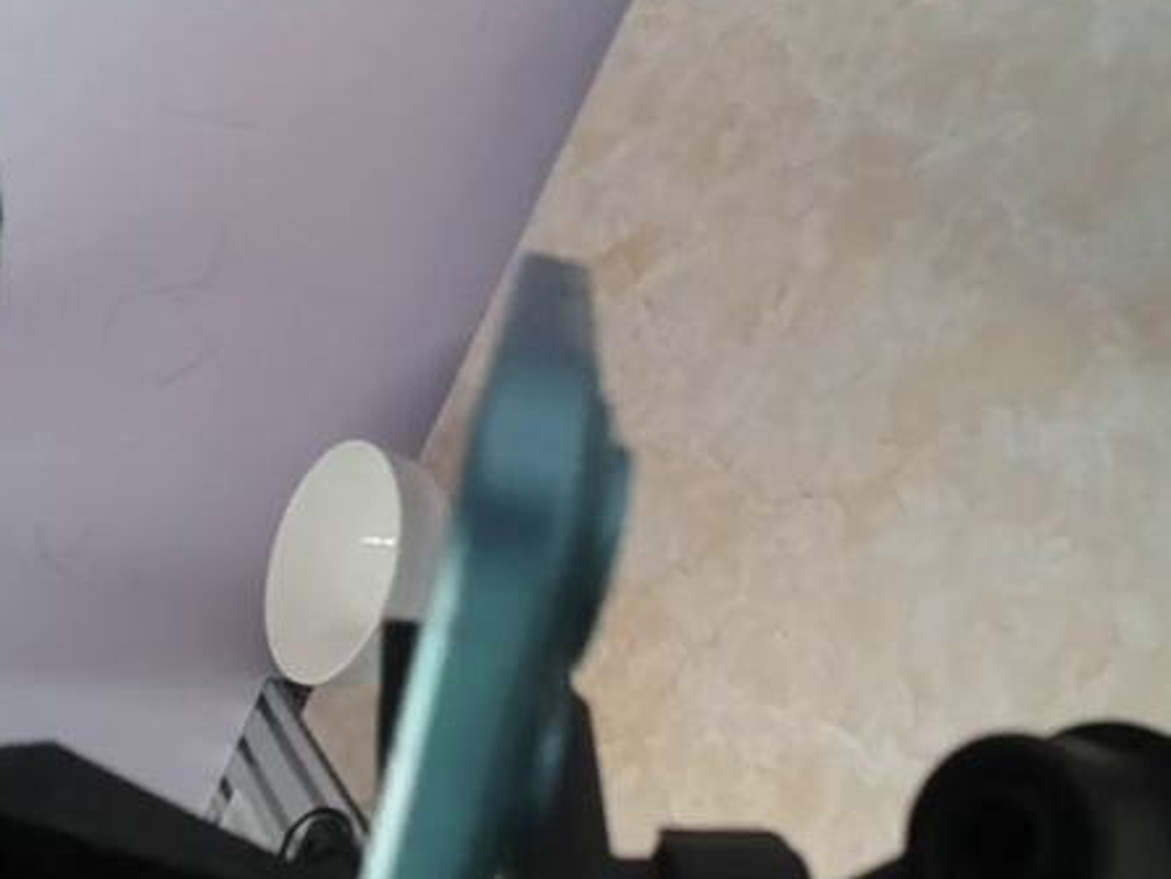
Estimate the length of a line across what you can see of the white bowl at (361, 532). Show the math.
Physical span: about 11.1 cm
Edges: (321, 683), (384, 452)
Apparent span = sqrt((384 - 321)^2 + (683 - 452)^2) = 239 px
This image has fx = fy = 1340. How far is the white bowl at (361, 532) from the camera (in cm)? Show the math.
Depth = focal length * physical span / apparent span = 1340 * 11.1 / 239 = 62.2 cm
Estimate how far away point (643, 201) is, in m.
0.607
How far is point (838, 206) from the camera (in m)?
0.503
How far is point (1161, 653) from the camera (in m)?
0.351
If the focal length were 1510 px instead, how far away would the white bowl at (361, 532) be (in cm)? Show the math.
Depth = focal length * physical span / apparent span = 1510 * 11.1 / 239 = 70.1 cm
